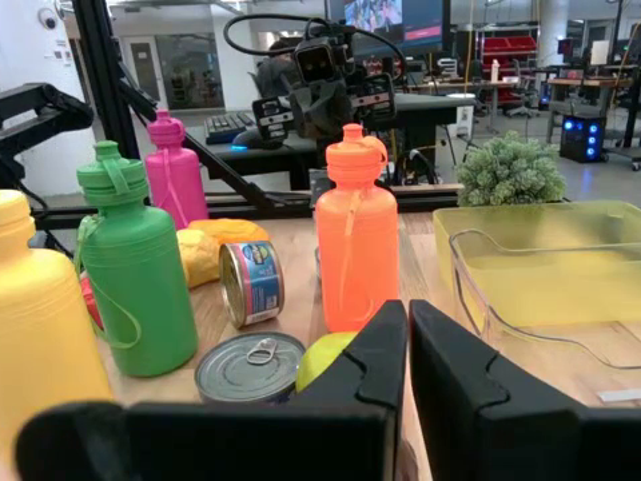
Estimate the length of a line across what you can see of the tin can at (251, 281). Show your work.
Real size ≈ 7.7 cm
Endpoints: (246, 242), (257, 320)
Size in pixels = √((257 − 246)² + (320 − 242)²) = 79 px
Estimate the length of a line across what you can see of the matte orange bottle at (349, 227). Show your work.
Real size ≈ 6.4 cm
Endpoints: (318, 228), (397, 226)
Size in pixels = √((397 − 318)² + (228 − 226)²) = 79 px
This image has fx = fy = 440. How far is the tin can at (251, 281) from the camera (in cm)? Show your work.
Depth = focal length × real size / size in pixels = 440 × 7.7 / 79 = 42.9 cm
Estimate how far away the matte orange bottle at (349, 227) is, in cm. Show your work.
Depth = focal length × real size / size in pixels = 440 × 6.4 / 79 = 35.6 cm
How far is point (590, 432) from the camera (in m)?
0.035
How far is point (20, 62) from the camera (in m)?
3.271
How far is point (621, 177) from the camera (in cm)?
392.8
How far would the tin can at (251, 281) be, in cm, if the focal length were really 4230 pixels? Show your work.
Depth = focal length × real size / size in pixels = 4230 × 7.7 / 79 = 412.3 cm
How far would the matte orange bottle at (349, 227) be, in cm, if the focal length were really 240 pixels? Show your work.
Depth = focal length × real size / size in pixels = 240 × 6.4 / 79 = 19.4 cm
